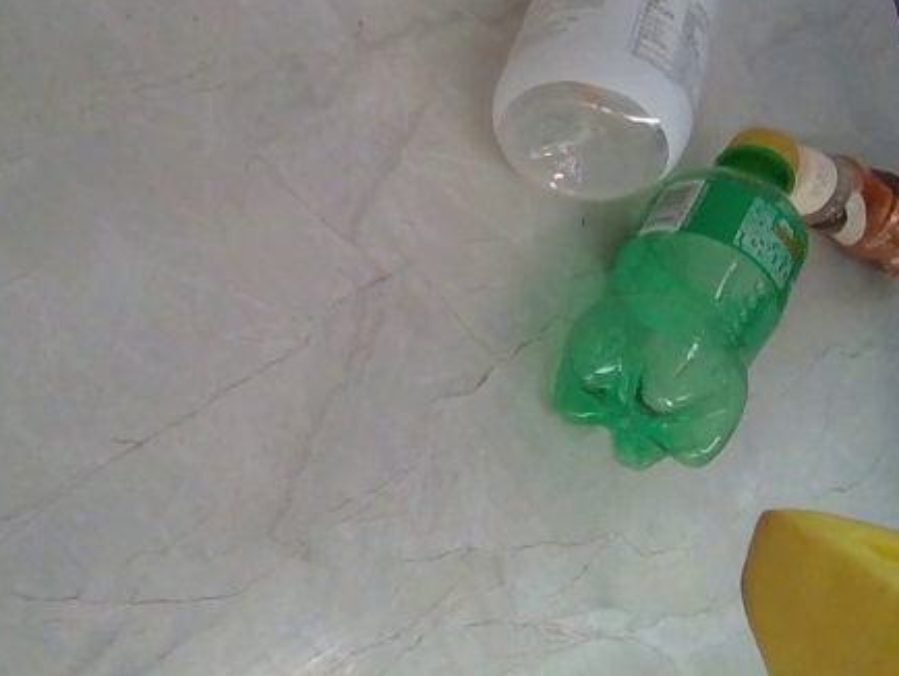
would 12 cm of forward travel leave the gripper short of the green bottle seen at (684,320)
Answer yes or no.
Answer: yes
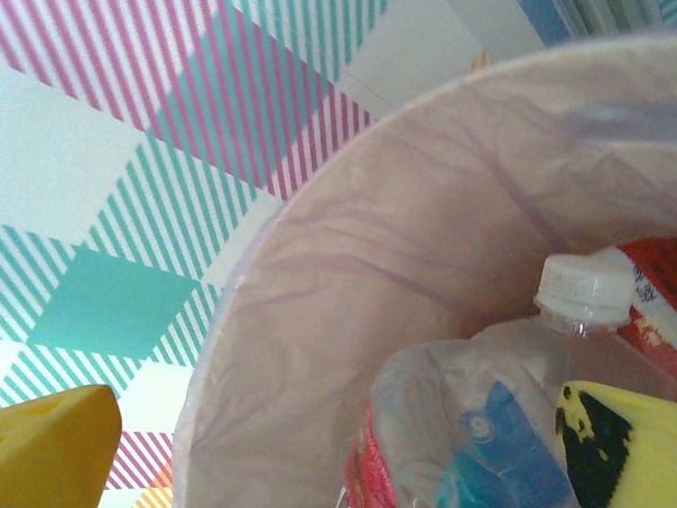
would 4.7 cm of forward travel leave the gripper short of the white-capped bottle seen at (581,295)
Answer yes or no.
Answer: yes
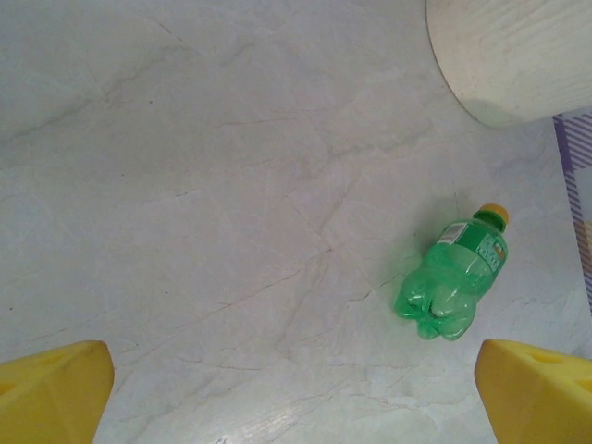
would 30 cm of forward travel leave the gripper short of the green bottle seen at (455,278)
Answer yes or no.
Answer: no
